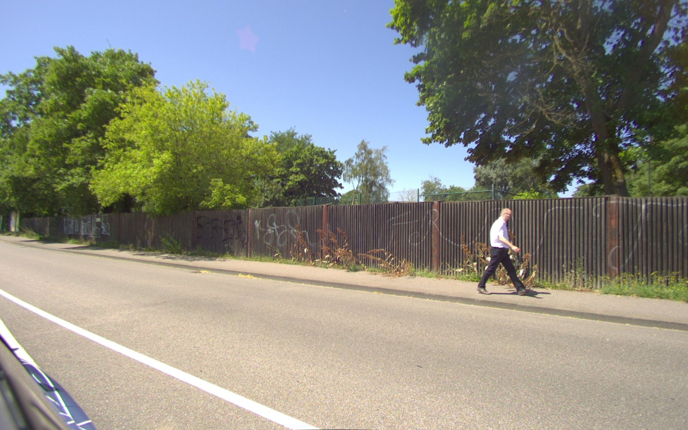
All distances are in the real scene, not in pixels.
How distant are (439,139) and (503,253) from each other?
9492 millimetres

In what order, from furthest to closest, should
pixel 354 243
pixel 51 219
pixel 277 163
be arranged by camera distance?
pixel 51 219, pixel 277 163, pixel 354 243

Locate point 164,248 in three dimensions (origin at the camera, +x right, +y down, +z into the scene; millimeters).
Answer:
(-8338, 1630, 17107)

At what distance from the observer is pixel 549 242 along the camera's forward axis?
8.49m

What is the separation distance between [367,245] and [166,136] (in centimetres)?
1035

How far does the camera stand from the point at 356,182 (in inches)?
3120

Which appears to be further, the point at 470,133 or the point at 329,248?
the point at 470,133

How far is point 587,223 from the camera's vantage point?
26.4 feet

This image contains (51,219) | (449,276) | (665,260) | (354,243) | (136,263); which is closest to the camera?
(665,260)

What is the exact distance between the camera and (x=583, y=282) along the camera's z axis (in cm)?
790

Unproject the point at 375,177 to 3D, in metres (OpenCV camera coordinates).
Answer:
(8.22, -7.87, 79.28)

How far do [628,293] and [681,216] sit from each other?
70.0 inches

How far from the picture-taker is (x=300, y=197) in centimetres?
6448

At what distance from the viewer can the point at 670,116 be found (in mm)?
12003

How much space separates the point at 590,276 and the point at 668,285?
1.27 m

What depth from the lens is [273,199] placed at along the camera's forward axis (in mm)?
55041

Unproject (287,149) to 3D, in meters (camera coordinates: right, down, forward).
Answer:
(-9.59, -11.69, 66.46)

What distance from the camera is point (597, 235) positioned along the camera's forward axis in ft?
26.1

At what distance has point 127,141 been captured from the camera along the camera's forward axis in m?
18.9

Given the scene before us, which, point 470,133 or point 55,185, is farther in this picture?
point 55,185

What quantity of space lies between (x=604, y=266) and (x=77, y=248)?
86.5ft

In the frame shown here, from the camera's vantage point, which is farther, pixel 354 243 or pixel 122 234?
pixel 122 234

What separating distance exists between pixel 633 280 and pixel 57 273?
51.9ft
